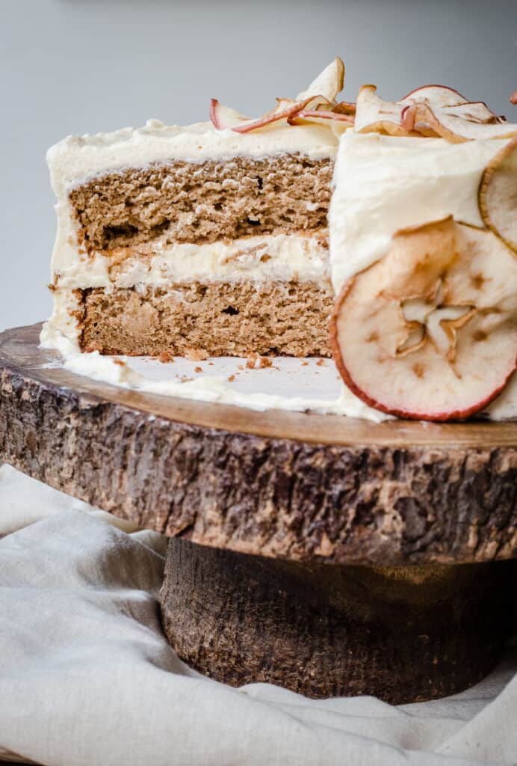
Quick one: depth of the brown cake layer near column 202, row 202? Measure in centimeters. No need to be exact. Leave out the unit.
41
